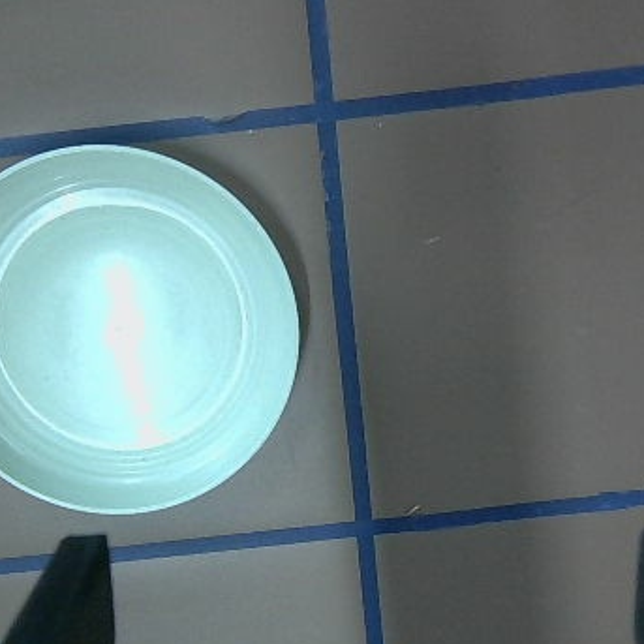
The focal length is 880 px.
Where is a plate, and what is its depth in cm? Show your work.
Location: (109, 320)
Edge pixels: (108, 147), (108, 513)
Apparent size = 513 - 147 = 366 px
Physical size: about 19.6 cm
Depth = focal length * physical size / apparent size = 880 * 19.6 / 366 = 47.1 cm
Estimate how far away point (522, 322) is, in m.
0.48
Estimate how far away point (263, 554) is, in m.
0.52
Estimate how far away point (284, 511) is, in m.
0.51
